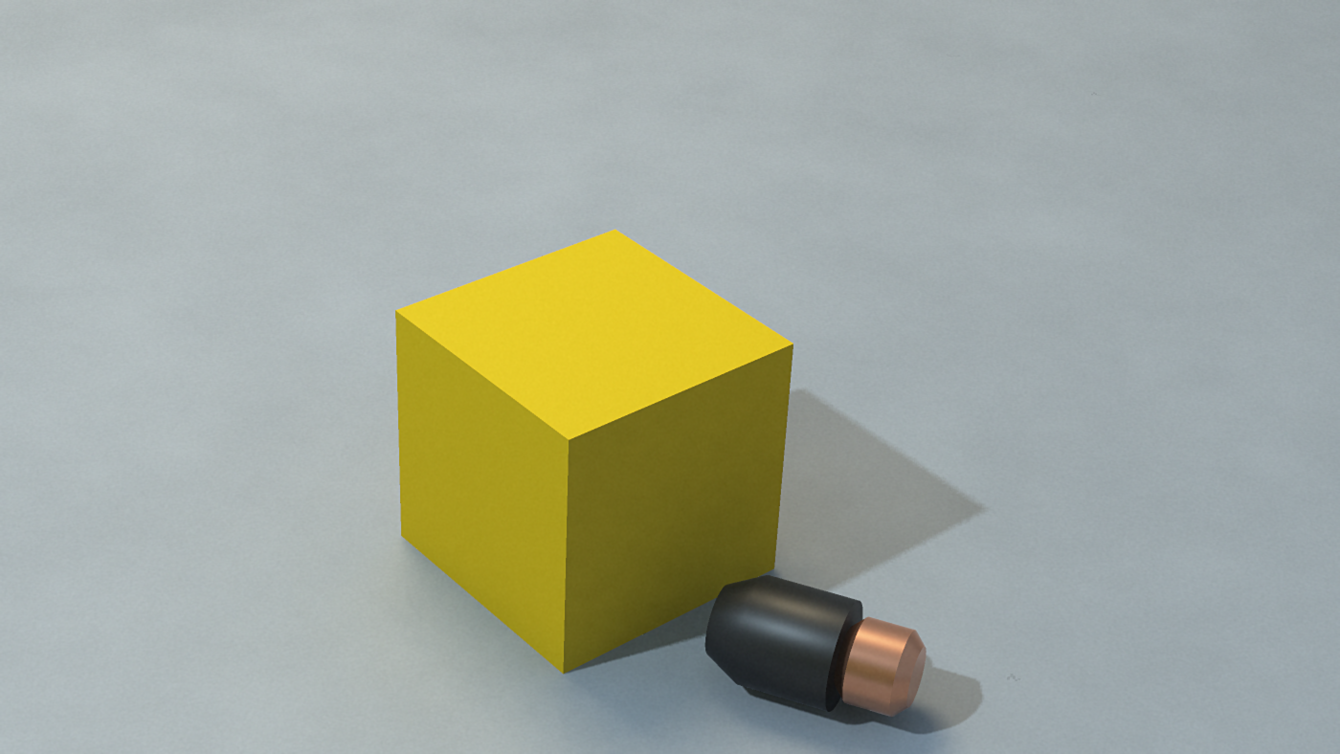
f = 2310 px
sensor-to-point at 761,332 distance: 44 centimeters
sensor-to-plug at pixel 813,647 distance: 42 centimeters
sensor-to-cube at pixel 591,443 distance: 41 centimeters
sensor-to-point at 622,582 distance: 44 centimeters
